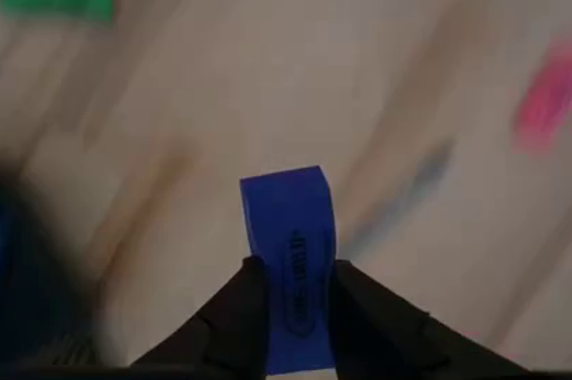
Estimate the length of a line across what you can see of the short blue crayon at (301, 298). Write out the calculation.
Real size ≈ 4.8 cm
Endpoints: (282, 172), (312, 370)
Apparent size = sqrt((312 - 282)^2 + (370 - 172)^2) = 200 px
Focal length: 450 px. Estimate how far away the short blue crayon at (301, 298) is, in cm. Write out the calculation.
Depth = focal length * real size / apparent size = 450 * 4.8 / 200 = 10.8 cm
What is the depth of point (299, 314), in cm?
10.5
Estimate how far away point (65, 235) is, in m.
0.22
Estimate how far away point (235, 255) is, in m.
0.23
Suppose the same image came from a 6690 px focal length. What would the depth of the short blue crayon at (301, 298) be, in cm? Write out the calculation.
Depth = focal length * real size / apparent size = 6690 * 4.8 / 200 = 160.6 cm
